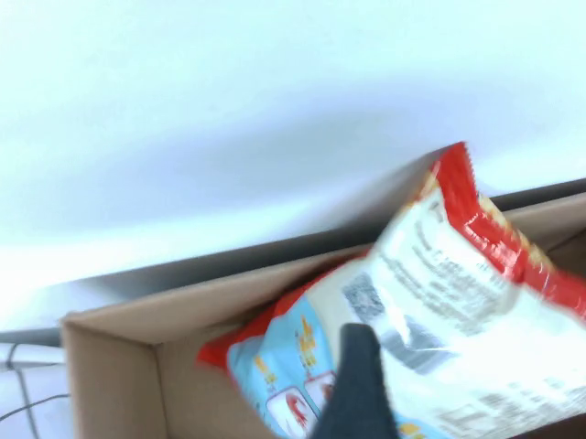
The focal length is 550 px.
Measured from the camera, the closer of the spot at (417, 294) and the spot at (287, 123) is the spot at (287, 123).
The spot at (492, 40) lies at roughly 17.7 cm from the camera.
The depth at the spot at (554, 259) is 38.2 cm.
The distance between the lens and the spot at (15, 203) is 21.9 cm.
